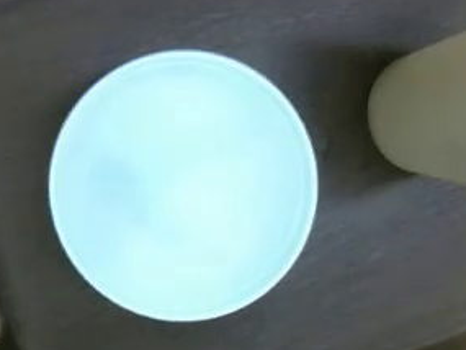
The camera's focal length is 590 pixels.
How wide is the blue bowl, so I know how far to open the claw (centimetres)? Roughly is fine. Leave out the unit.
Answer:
13
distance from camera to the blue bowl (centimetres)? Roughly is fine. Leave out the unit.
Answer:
28
